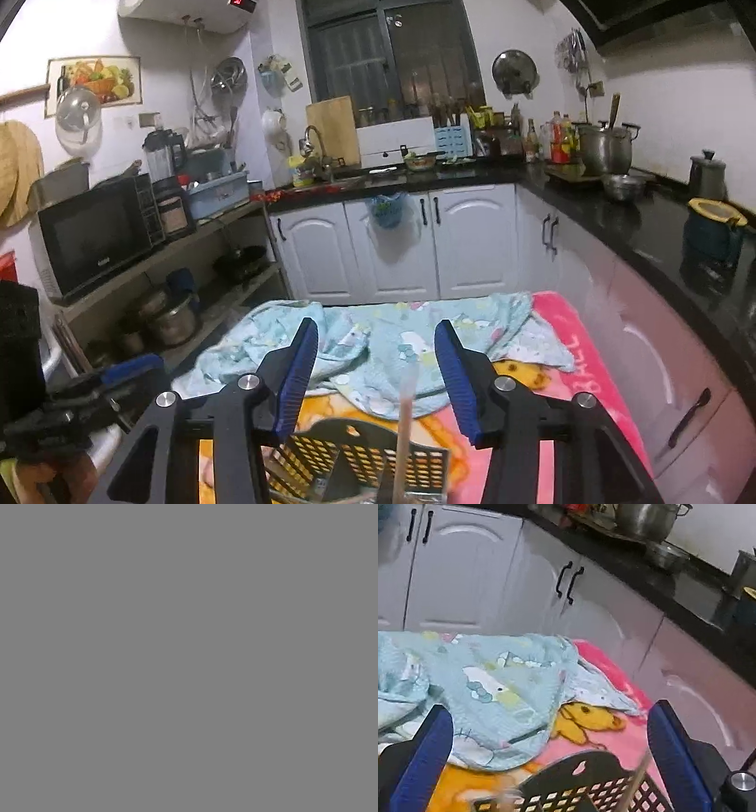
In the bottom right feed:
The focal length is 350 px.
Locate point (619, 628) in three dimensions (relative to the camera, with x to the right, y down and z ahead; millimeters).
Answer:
(136, -76, 917)

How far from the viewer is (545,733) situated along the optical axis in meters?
0.51

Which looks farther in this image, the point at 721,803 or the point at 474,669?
the point at 474,669

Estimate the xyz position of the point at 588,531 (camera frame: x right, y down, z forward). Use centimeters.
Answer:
(7.3, -41.8, 112.8)

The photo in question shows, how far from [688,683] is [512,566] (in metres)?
0.97

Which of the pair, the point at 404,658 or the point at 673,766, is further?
the point at 404,658

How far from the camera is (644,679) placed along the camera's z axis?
2.758 ft

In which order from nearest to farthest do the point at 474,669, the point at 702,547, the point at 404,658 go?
the point at 404,658, the point at 474,669, the point at 702,547

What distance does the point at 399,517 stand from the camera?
1.11 m

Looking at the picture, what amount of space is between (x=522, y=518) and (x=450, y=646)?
0.91 metres

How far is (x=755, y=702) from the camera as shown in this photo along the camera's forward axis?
59.1 cm

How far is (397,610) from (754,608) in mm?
1279

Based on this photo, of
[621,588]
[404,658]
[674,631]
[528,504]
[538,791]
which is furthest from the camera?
[528,504]

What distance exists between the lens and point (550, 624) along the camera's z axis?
3.939 ft

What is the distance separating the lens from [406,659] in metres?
0.45

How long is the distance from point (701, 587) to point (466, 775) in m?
0.84

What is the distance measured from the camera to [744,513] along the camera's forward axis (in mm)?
1129

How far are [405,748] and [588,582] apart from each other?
97.1cm

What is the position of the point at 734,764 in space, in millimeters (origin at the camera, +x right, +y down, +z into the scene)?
(331, 215, 623)

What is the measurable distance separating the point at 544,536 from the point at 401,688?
965mm

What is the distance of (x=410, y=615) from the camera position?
1.37 metres

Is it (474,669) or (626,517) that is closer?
(474,669)

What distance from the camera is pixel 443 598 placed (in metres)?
1.39
